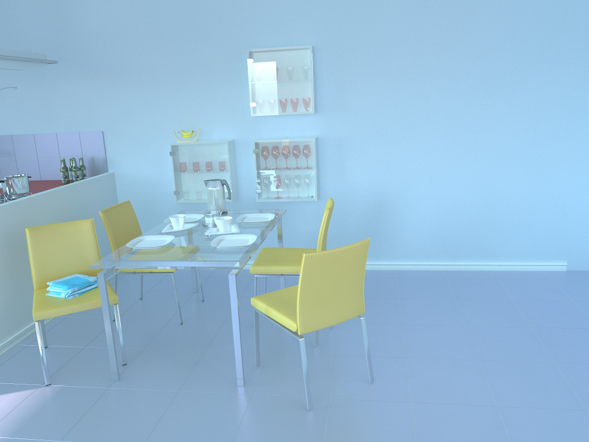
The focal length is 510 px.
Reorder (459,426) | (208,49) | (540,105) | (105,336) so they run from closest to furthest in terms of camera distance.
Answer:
(459,426)
(105,336)
(540,105)
(208,49)

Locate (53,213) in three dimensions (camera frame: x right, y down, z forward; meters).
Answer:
(-1.55, -0.05, 3.27)

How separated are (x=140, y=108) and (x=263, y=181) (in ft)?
3.65

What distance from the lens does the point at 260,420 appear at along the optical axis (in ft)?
6.99

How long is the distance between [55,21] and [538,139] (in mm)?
3607

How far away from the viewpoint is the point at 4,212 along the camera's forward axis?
2840mm

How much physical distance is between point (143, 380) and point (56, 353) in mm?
652

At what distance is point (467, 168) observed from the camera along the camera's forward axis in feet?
11.9

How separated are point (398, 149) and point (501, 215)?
0.88 meters

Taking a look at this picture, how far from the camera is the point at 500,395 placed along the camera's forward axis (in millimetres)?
2228

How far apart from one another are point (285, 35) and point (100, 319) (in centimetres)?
228

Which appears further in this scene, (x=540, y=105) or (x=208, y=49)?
(x=208, y=49)

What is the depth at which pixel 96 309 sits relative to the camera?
3.39 m

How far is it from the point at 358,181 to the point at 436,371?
168 cm

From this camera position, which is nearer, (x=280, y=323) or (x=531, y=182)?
(x=280, y=323)

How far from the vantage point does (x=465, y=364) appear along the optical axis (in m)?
2.50

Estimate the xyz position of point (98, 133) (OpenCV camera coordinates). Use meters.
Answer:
(-1.53, -0.68, 3.97)

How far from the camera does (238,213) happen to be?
3.33 metres

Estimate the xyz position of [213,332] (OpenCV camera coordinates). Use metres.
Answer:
(-0.47, 0.65, 2.97)

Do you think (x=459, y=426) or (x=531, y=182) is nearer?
(x=459, y=426)

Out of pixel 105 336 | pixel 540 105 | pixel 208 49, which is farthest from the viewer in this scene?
pixel 208 49

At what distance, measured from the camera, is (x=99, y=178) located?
12.5ft

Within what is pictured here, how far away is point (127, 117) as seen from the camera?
3912 millimetres
